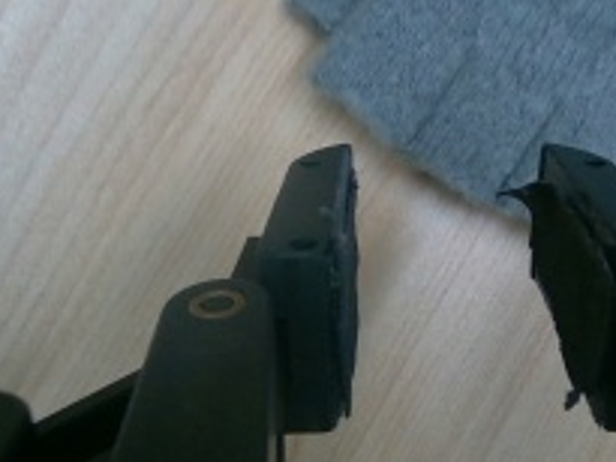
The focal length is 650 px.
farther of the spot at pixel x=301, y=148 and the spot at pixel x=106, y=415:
the spot at pixel x=301, y=148
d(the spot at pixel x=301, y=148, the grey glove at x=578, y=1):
2.8 inches
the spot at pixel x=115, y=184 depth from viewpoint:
5.4 inches
